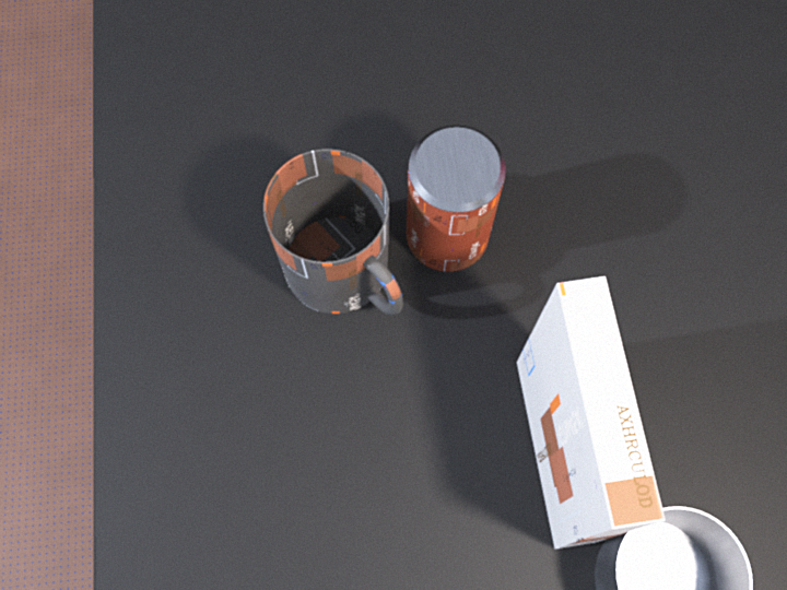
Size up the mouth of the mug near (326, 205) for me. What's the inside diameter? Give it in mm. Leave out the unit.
83
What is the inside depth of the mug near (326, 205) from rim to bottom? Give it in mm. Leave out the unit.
110
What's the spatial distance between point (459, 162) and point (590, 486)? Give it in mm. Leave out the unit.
232
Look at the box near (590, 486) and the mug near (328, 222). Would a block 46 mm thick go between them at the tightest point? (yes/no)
Yes
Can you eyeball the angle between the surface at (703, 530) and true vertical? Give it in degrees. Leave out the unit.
1
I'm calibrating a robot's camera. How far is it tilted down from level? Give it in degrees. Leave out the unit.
71
